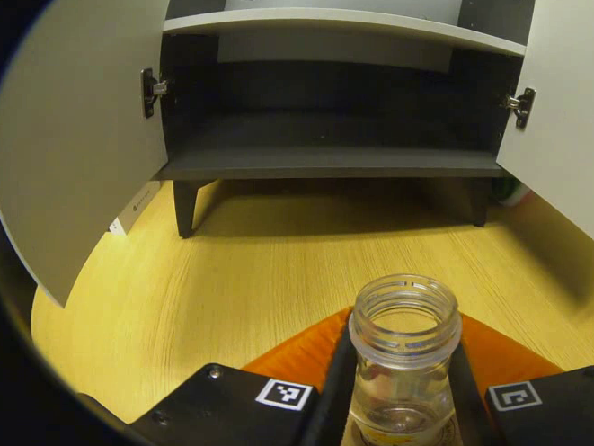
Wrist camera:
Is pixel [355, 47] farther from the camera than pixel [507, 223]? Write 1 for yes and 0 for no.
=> 1
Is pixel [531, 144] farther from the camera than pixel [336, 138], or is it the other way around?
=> pixel [336, 138]
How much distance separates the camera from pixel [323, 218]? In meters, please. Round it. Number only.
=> 0.43
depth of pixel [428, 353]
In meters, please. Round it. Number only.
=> 0.10
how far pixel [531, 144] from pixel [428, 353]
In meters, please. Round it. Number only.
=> 0.30
